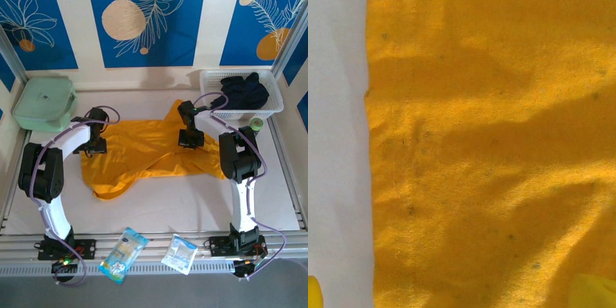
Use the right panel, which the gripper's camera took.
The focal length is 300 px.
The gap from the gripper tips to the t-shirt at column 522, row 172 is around 5.7 centimetres.
